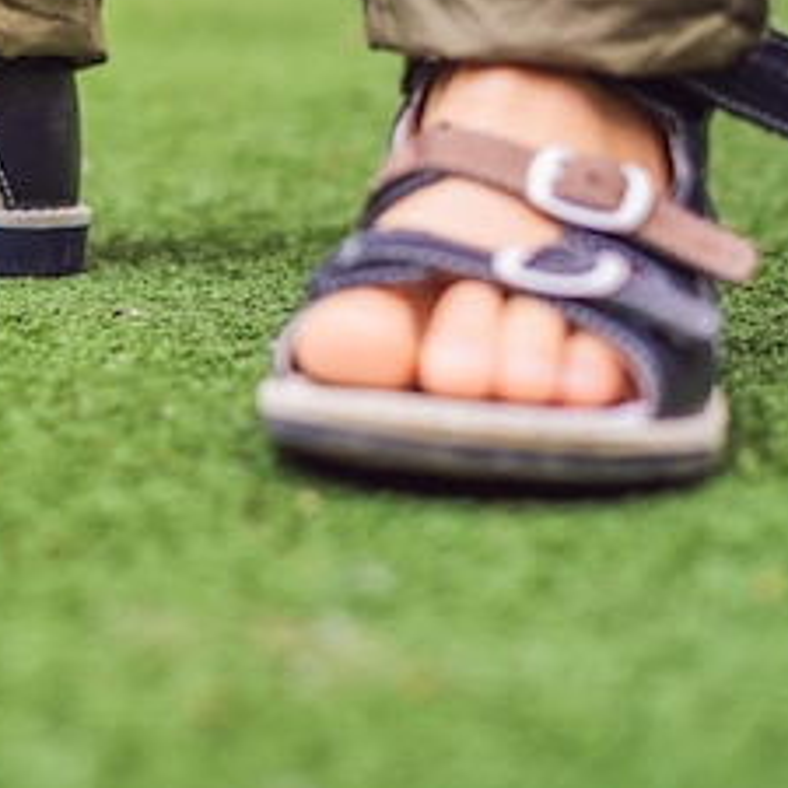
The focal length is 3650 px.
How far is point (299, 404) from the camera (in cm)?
64.7
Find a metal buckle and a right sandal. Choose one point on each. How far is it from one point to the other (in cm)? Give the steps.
Metal buckle: pixel (586, 215), depth ≈ 68.6 cm
Right sandal: pixel (579, 274), depth ≈ 67.8 cm
Offset across the image ≈ 1.1 cm
Depth offset = 68.6 − 67.8 = 0.8 cm
Straight-line distance = √(offset across the image² + depth offset²) = √(1.1² + 0.8²) = 1.4 cm
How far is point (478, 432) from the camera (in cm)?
64.4
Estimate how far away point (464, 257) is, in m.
0.685
